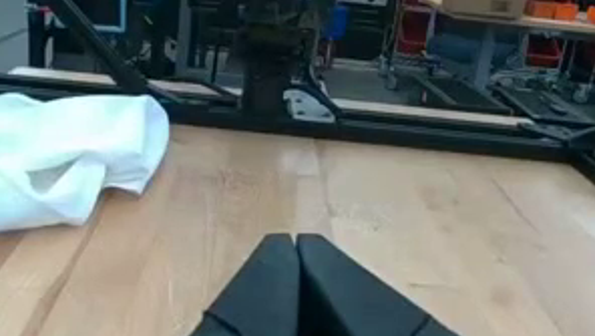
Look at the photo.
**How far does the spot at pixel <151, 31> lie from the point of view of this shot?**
256.4 cm

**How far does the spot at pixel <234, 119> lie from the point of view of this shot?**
74.2 cm

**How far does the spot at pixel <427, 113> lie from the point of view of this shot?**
84.5 cm

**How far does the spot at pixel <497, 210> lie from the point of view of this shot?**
62.1 cm

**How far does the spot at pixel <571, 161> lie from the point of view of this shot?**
77.8 cm

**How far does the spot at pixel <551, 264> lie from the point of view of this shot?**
53.6 cm

